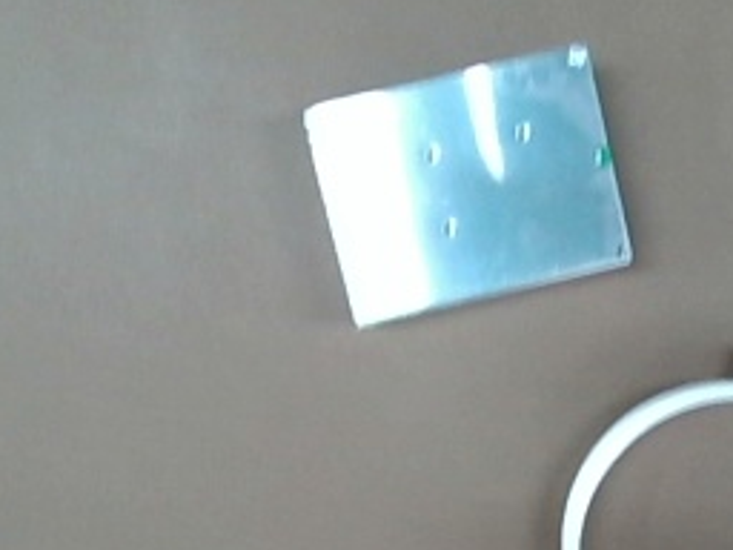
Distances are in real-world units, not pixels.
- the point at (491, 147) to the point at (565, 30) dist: 7.9 cm
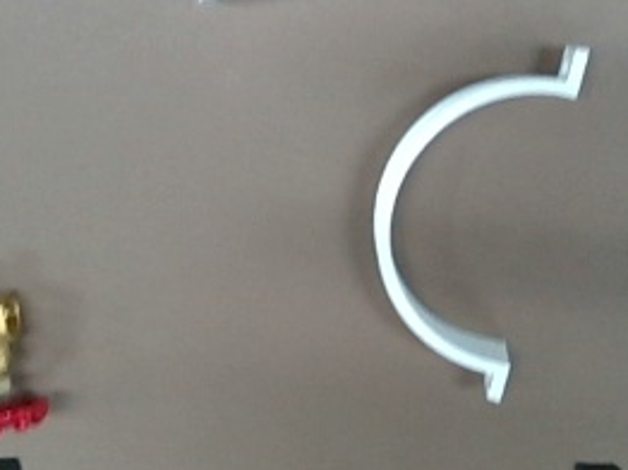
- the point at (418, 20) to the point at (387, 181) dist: 8.7 cm
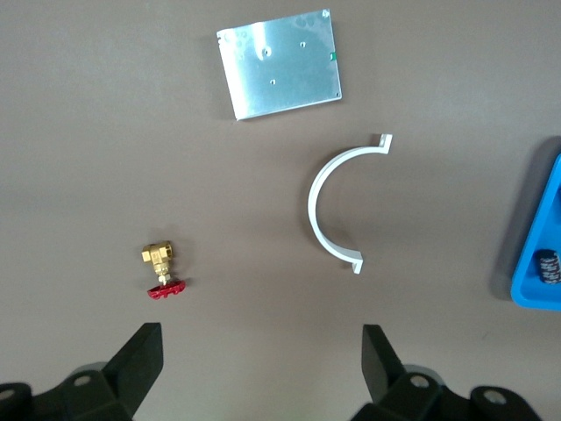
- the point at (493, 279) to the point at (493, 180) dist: 16.5 cm
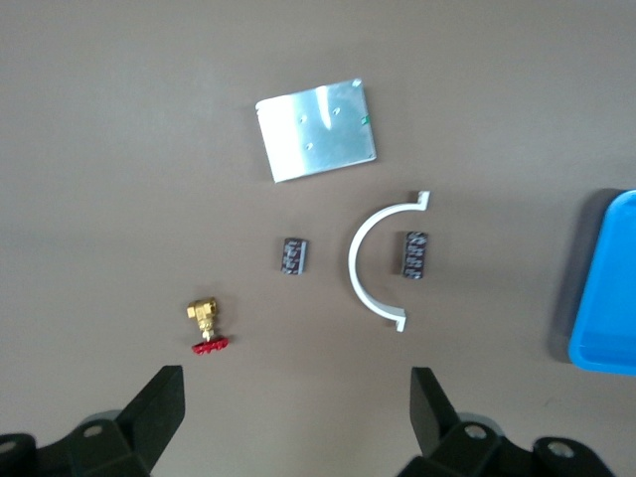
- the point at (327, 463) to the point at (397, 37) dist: 64.3 cm
